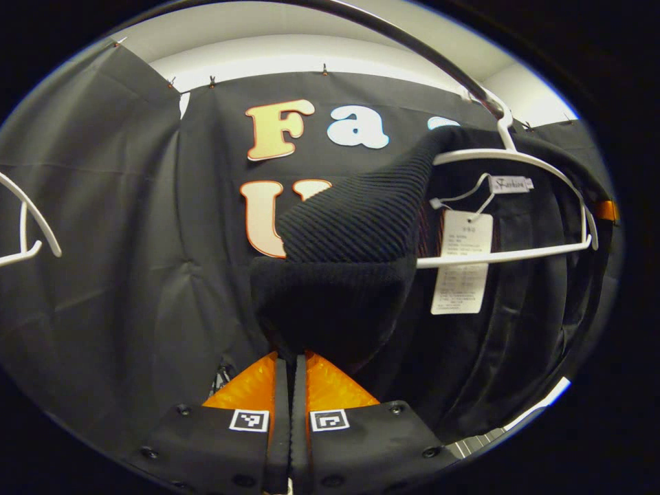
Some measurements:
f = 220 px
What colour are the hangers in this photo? The hangers are white.
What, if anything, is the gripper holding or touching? The gripper is pinching part of a black ribbed garment.
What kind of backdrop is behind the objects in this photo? Hanging dark fabric with decorative letters
For this image, is the camera closer to the spot at pixel (x=149, y=108) or not, when compared with the black knit garment at pixel (x=346, y=275)? Return a boolean. False
Looking at this photo, what's the depth of the spot at pixel (x=194, y=97)? Roughly is fine. 75 cm.
